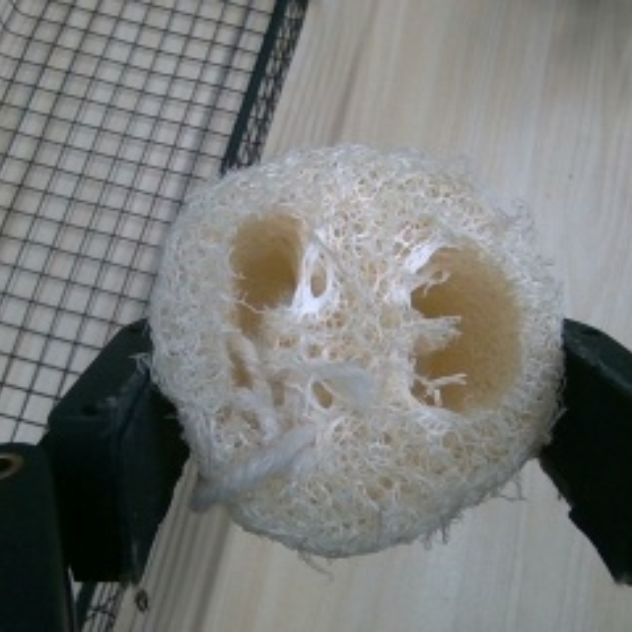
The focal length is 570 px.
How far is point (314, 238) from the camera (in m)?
0.081
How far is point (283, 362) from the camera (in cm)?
7.9
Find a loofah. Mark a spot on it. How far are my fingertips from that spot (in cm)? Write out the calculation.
Where the fingertips would meet: at (354, 354), depth ≈ 11.4 cm
Loofah: at (356, 304), depth ≈ 8.1 cm
Forward = object depth - fingertip depth = 8.1 - 11.4 = -3.3 cm
Right of the fingertips ≈ -0.2 cm
Down from the fingertips ≈ -0.9 cm
Straight-line distance = √(forward² + right² + down²) = √((-3.3)² + (-0.2)² + (-0.9)²) = 3.4 cm
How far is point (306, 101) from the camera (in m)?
0.296
